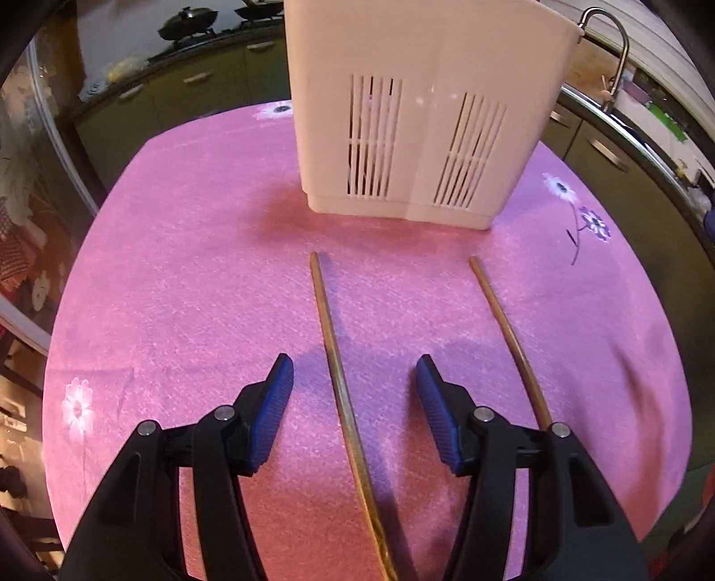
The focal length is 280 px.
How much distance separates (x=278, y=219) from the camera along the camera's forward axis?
17.7 centimetres

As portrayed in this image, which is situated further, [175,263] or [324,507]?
[175,263]

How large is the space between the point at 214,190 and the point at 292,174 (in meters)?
0.07

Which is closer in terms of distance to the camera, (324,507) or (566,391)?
(324,507)

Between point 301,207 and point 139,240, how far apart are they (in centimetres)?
13.5

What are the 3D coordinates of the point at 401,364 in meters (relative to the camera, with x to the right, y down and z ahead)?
(0.023, 0.034, 0.129)

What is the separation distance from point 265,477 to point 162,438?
56mm

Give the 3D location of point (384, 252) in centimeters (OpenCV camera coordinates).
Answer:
(1.8, -2.5, 16.4)

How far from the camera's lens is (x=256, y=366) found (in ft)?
0.41

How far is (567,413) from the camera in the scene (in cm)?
11.3

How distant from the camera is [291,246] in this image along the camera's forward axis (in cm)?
16.4

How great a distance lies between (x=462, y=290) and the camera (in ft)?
0.50

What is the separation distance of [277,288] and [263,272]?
0.049 ft

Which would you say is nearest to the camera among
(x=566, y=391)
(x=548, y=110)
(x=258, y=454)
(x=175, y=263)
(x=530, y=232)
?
(x=258, y=454)

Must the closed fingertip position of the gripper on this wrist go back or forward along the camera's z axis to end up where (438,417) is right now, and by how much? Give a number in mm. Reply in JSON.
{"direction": "back", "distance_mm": 49}

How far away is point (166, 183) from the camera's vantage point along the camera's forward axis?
0.20 meters

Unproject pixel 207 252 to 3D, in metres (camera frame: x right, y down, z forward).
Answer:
(-0.096, -0.027, 0.160)

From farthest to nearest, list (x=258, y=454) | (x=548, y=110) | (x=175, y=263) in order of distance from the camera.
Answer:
(x=175, y=263)
(x=548, y=110)
(x=258, y=454)

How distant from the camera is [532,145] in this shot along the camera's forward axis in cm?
11.2

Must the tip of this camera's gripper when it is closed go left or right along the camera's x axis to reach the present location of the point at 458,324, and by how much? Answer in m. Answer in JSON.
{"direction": "right", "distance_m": 0.057}

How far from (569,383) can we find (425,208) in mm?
146

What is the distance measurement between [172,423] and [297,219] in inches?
5.73

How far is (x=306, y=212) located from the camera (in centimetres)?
18.0

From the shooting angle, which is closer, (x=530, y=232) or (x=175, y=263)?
(x=175, y=263)

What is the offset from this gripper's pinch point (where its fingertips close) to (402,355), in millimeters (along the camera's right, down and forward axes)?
(24, -5, 1)

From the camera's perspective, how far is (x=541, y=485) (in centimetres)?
4.7

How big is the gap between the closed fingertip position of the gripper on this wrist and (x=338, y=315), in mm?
27
